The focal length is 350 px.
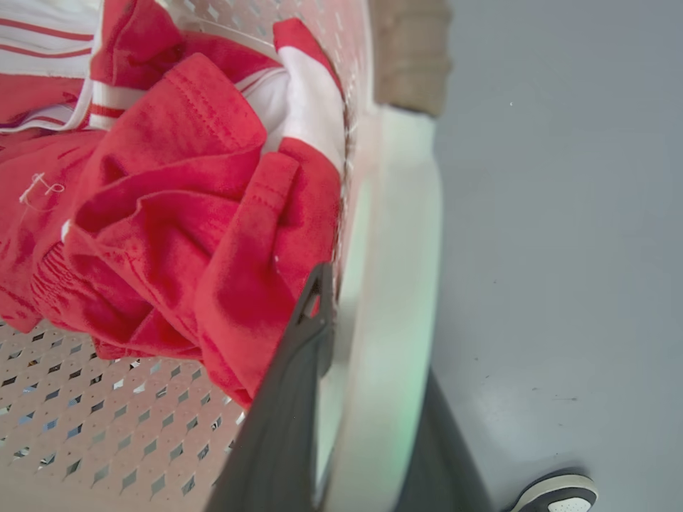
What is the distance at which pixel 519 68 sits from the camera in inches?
16.04

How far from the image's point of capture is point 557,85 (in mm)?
413

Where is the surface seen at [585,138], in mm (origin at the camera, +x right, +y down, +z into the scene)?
(311, -150, 436)

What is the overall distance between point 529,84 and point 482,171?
11.3 centimetres

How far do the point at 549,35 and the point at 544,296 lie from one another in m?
0.32

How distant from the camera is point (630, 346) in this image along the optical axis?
18.37 inches

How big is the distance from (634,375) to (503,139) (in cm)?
37.7

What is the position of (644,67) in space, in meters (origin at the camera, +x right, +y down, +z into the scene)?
(0.363, -0.227, 0.400)

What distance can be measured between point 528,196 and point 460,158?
4.32 inches

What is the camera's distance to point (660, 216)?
46.9cm

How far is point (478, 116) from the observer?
43.0cm

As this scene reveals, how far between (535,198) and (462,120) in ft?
0.49

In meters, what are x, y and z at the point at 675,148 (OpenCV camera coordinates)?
(0.432, -0.139, 0.433)

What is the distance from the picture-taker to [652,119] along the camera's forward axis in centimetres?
42.1

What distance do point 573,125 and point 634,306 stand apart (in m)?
0.26

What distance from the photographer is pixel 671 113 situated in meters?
0.42

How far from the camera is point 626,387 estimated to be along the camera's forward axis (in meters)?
0.48

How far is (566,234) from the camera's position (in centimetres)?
48.6
